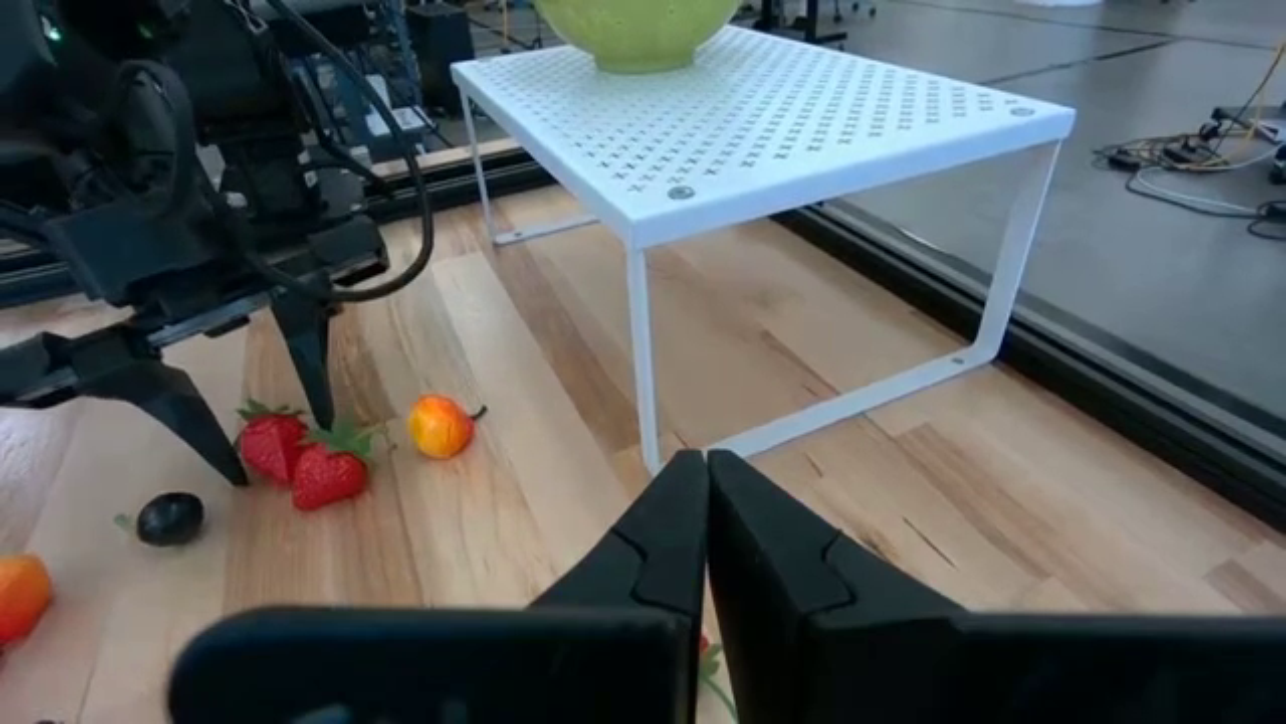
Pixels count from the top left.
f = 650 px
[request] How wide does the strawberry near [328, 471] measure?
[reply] 3.1 centimeters
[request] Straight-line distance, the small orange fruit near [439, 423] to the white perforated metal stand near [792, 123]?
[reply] 22.4 centimeters
